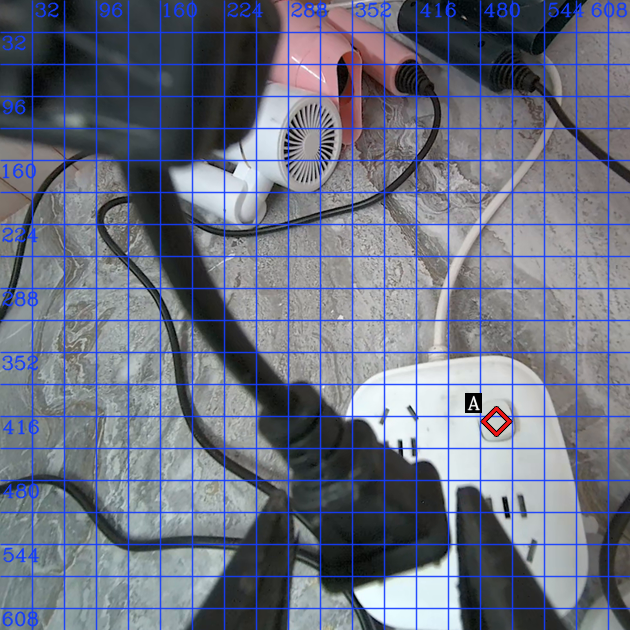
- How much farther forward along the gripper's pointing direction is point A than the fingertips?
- Something like 78 mm.
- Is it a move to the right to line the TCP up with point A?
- Yep
